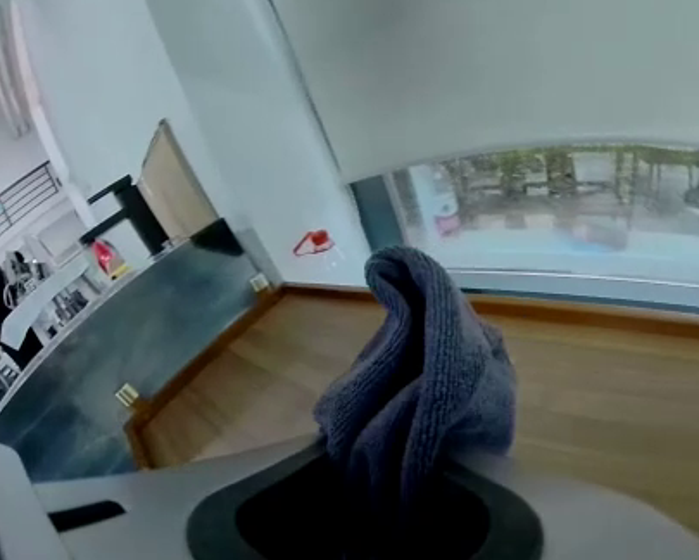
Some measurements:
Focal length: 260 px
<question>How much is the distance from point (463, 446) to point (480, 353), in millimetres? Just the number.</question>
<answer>34</answer>
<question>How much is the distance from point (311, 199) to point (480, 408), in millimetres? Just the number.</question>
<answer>493</answer>
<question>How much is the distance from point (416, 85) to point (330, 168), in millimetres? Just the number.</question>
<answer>249</answer>
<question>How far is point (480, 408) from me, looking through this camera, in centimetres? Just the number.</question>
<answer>8.1</answer>
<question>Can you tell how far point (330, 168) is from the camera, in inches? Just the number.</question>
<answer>21.4</answer>
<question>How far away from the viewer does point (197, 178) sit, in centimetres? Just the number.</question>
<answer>42.7</answer>
